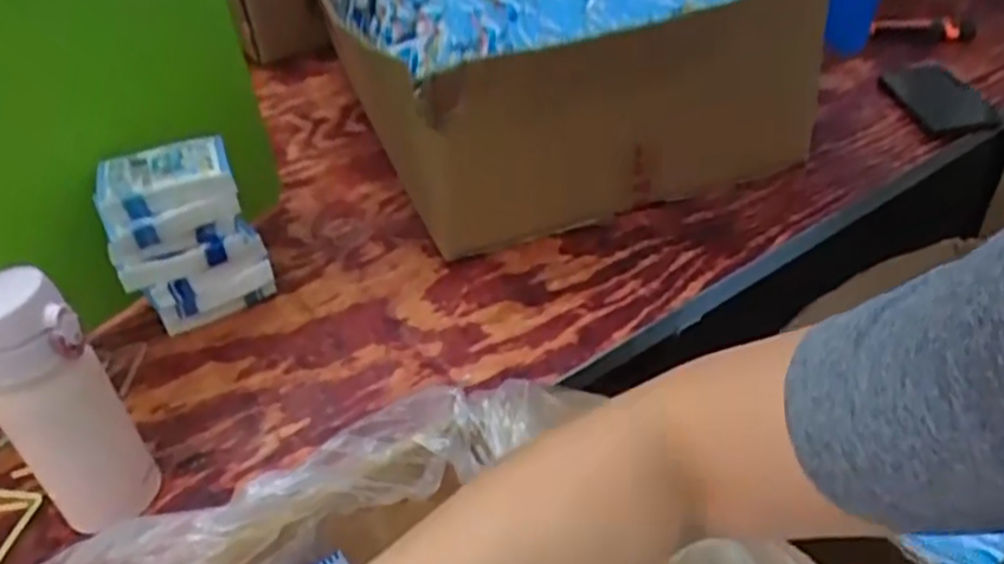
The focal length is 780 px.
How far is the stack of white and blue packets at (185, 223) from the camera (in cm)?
73.6
